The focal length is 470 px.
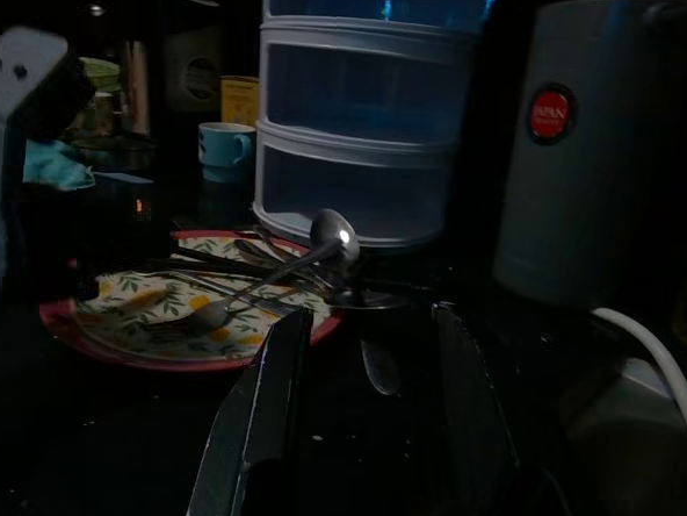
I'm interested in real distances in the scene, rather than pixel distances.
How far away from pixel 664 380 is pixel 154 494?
37.9cm

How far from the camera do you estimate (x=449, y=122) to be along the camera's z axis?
21.20 inches

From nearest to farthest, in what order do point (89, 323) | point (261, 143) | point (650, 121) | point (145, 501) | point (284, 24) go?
point (145, 501) < point (89, 323) < point (650, 121) < point (284, 24) < point (261, 143)

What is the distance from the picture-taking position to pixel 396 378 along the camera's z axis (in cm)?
30.7

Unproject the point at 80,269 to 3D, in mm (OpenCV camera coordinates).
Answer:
(-151, 6, 267)

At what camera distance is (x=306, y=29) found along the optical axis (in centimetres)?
42.9

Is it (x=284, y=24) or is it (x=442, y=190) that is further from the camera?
(x=442, y=190)

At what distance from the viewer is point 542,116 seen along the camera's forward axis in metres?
0.39

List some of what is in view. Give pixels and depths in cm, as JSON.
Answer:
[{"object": "spoon", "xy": [313, 241], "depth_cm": 41.3}]

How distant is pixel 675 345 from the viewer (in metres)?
0.39

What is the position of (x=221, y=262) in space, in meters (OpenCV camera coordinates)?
(-0.103, 0.003, 0.394)

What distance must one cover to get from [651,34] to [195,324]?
1.237ft

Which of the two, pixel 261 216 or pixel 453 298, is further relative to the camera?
pixel 261 216

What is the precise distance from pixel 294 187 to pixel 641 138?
0.34 m

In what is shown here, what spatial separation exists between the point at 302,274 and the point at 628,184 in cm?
27.1

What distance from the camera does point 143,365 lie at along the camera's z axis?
0.27 meters

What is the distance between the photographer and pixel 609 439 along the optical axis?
0.34 m

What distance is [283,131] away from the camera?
18.85 inches
